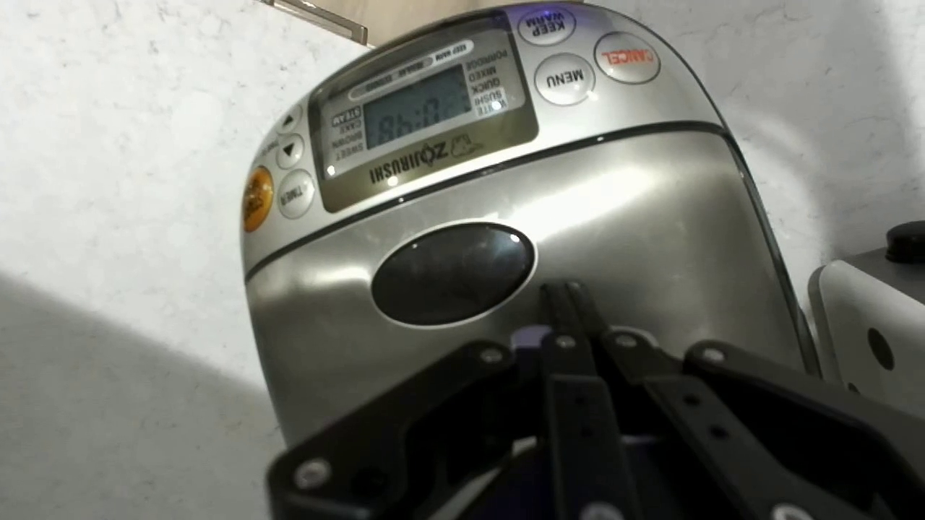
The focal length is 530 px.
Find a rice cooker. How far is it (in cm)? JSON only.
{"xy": [506, 159], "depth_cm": 17.7}
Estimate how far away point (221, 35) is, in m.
0.367
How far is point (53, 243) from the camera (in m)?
0.436
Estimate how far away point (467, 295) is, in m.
0.176
